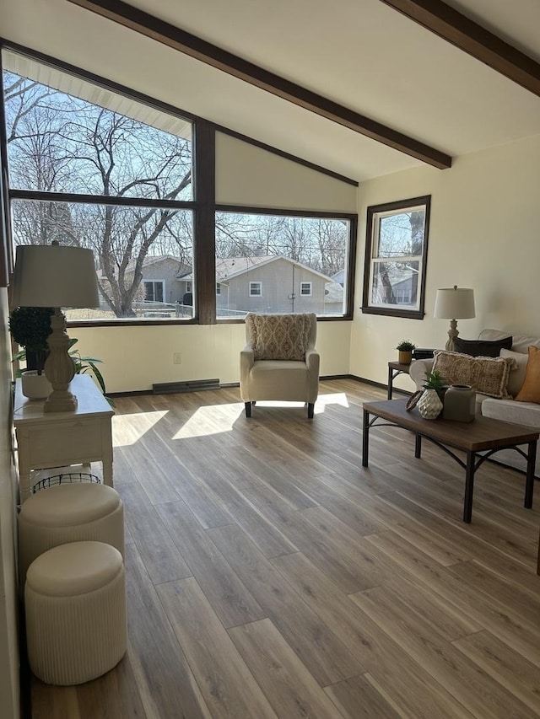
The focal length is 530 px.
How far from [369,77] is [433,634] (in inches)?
149

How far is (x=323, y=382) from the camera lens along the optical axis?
663 cm

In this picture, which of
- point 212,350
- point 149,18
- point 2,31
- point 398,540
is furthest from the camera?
point 212,350

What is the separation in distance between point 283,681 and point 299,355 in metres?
3.70

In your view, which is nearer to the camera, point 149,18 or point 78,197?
point 149,18

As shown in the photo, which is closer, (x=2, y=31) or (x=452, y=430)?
(x=452, y=430)

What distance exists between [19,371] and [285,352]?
8.51 feet

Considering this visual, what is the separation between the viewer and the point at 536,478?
11.6 ft

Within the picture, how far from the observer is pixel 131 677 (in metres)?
1.77

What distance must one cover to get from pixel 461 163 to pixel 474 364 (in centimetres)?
214

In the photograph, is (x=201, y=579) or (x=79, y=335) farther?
(x=79, y=335)

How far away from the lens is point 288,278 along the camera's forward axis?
6438 mm

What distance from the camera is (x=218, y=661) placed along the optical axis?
186 centimetres

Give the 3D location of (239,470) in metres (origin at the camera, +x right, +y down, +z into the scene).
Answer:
(-0.21, 0.76, 3.64)

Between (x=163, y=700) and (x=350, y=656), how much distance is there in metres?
0.66

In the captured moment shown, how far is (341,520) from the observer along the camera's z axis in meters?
2.92

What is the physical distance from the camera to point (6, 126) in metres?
5.00

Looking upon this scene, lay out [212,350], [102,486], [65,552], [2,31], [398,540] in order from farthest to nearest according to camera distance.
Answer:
[212,350]
[2,31]
[398,540]
[102,486]
[65,552]

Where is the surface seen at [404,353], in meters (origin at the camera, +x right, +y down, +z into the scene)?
(1.31, -0.06, 5.16)

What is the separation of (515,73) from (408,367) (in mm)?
2547

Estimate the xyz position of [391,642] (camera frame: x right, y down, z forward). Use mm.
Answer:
(448, 1042, 1952)

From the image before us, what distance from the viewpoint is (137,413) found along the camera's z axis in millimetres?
5109

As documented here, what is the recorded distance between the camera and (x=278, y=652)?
1.90 meters
